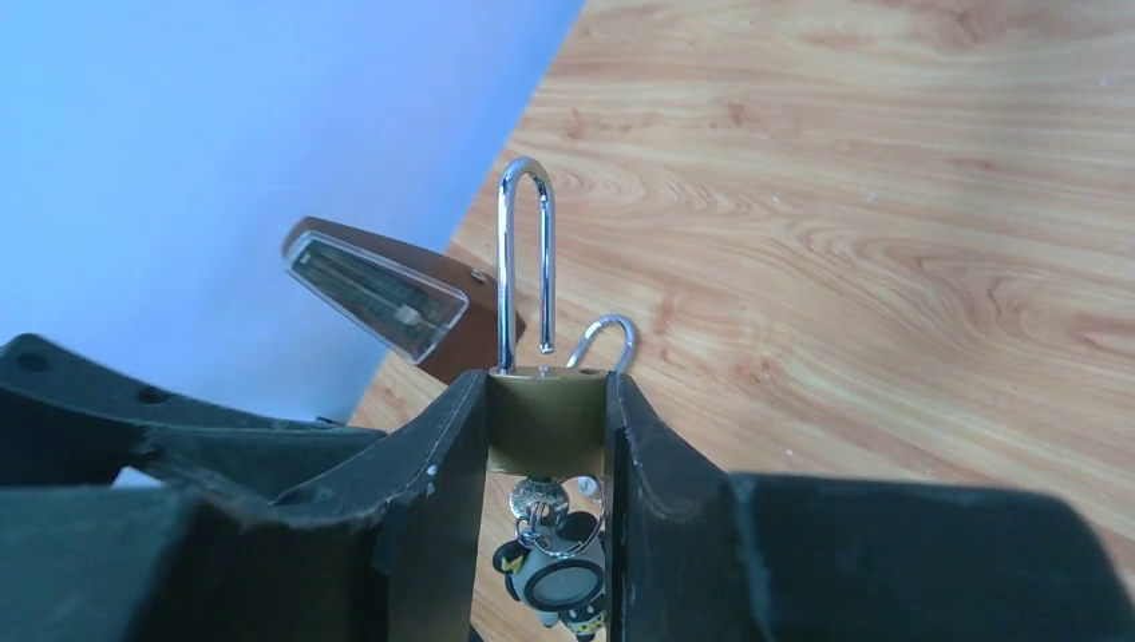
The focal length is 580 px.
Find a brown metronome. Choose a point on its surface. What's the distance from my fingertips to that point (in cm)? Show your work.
Where the fingertips would meet: pixel (538, 387), depth ≈ 14.9 cm
Brown metronome: pixel (415, 297), depth ≈ 48.0 cm
Forward = object depth - fingertip depth = 48.0 - 14.9 = 33.1 cm
Right of the fingertips ≈ -11.6 cm
Down from the fingertips ≈ -3.5 cm
Distance = sqrt(forward^2 + right^2 + down^2) = sqrt(33.1^2 + (-11.6)^2 + (-3.5)^2) = 35.2 cm
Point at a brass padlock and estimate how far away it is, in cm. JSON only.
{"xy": [545, 397], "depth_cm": 14.0}
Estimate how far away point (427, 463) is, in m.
0.089
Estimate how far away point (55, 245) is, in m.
0.494
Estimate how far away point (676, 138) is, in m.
0.506
